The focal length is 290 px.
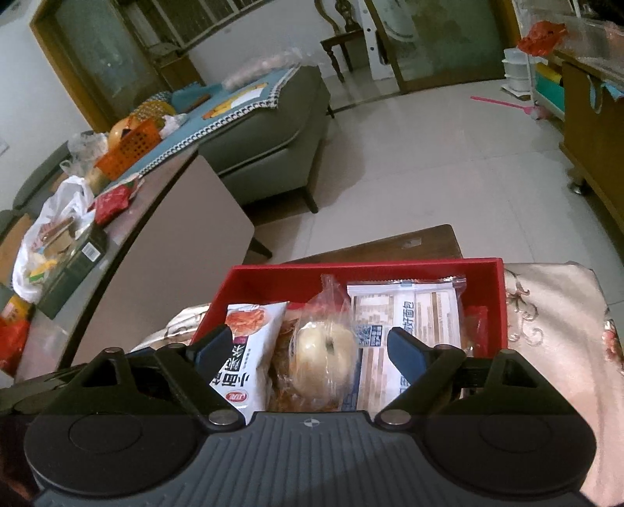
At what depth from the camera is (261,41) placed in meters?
2.206

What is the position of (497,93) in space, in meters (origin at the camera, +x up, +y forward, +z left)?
(0.826, 1.013, -0.902)

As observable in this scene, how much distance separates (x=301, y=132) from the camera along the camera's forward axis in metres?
0.804

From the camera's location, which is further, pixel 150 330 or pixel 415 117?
pixel 415 117

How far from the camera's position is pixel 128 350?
0.395m

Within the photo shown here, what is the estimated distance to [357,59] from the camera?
6.946 ft

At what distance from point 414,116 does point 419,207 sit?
654 mm

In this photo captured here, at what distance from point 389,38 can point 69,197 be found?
1.663m

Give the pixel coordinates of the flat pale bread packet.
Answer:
[405, 323]

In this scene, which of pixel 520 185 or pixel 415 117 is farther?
pixel 415 117

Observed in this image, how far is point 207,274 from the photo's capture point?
1.991ft

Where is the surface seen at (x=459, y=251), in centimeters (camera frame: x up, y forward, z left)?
(1.6, 32.5, -18.2)

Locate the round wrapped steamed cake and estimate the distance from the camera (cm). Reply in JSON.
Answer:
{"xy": [321, 358], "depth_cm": 19.0}

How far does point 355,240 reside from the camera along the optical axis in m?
0.780

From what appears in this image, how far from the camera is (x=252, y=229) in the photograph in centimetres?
79.3

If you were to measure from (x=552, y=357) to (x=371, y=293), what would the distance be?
17.8cm

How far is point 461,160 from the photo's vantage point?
811 mm

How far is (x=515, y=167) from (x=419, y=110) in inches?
25.62

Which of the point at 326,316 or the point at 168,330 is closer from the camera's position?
the point at 326,316
